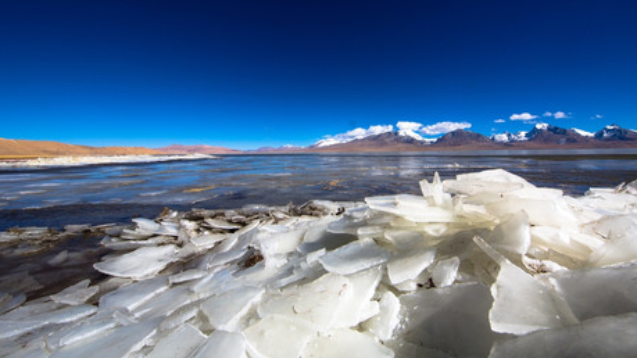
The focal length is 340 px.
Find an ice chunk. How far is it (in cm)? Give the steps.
Pixel: (447, 325)
Endpoints: (403, 311), (500, 336)
Apparent size = √((500 - 403)² + (336 - 311)²) = 100 px
True size ≈ 22.5 cm
Distance from the camera = focal length · true size / apparent size = 340 · 22.5 / 100 = 76.5 cm
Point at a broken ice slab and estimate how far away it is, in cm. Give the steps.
Pixel: (326, 301)
Endpoints: (258, 311), (372, 294)
Apparent size = √((372 - 258)² + (311 - 294)²) = 115 px
True size ≈ 28.6 cm
Distance from the camera = focal length · true size / apparent size = 340 · 28.6 / 115 = 84.6 cm
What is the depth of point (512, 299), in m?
0.706
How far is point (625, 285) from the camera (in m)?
0.684
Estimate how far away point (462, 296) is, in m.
0.773
